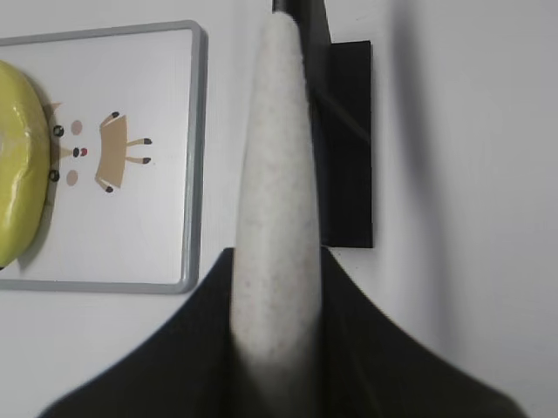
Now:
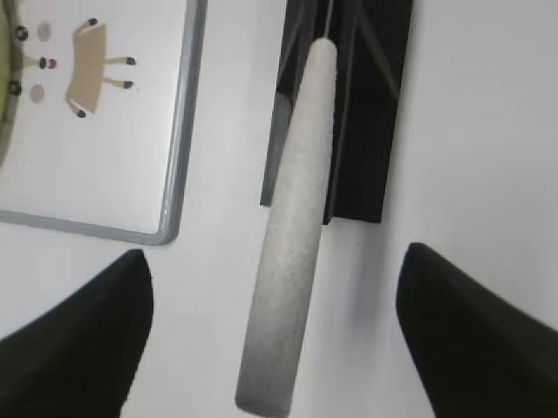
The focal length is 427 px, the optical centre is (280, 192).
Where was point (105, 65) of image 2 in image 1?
[127, 147]
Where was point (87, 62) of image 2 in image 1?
[112, 147]
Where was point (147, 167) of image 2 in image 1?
[167, 227]
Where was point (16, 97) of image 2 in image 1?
[54, 182]
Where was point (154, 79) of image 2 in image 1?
[168, 153]
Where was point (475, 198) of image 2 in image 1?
[452, 218]
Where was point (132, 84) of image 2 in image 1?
[149, 159]
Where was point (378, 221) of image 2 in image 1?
[371, 246]
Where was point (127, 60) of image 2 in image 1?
[145, 141]
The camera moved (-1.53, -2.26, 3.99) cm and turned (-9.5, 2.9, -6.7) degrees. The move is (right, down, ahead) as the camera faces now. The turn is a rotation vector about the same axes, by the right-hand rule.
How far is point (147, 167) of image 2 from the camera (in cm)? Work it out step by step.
In image 1: (167, 227)
Lens distortion: small
Corrected for the turn = (167, 227) rotated by (9.5, -2.9, 6.7) degrees = (144, 141)
Disparity in y = 141 - 167 = -26 px
Pixels from centre = 141 - 192 = -51 px
Depth = (focal length × move down - pixels from centre × move ahead) / disparity = (427 × (-2.26) - (-51) × 3.99) / (-26) = (-965.02 - (-203.49)) / (-26) = -761.53 / (-26) = 29.3 cm
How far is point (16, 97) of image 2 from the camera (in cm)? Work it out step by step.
In image 1: (54, 182)
Lens distortion: small
Corrected for the turn = (54, 182) rotated by (9.5, -2.9, 6.7) degrees = (27, 80)
Disparity in y = 80 - 97 = -17 px
Pixels from centre = 80 - 192 = -112 px
Depth = (focal length × move down - pixels from centre × move ahead) / disparity = (427 × (-2.26) - (-112) × 3.99) / (-17) = (-965.02 - (-446.88)) / (-17) = -518.14 / (-17) = 30.5 cm
